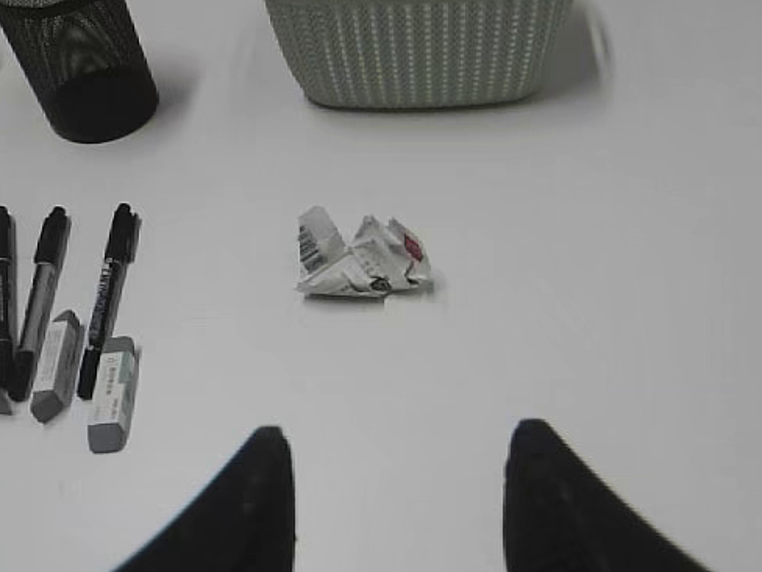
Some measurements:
Q1. what's the in-plane offset to the basket at x=422, y=42 from the tool tip's line
A1. 0.020 m to the right, then 0.036 m up

Q2. Distance between end-effector fingertips and the waste paper at x=363, y=258?
A2. 0.299 m

Q3. Tell me the distance from the camera to the basket at x=422, y=42.
A3. 0.461 m

